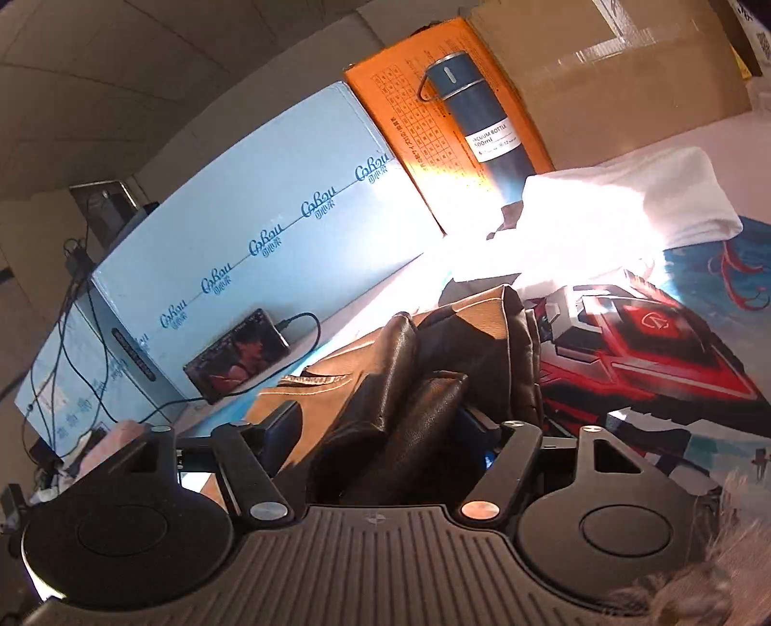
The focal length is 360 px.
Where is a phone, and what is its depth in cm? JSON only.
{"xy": [253, 346], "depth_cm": 47.4}
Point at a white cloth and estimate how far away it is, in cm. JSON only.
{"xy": [587, 222], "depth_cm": 24.7}
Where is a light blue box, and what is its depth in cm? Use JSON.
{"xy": [309, 212], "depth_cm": 45.9}
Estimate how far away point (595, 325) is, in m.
0.19
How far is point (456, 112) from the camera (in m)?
0.39
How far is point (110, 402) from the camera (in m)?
0.50
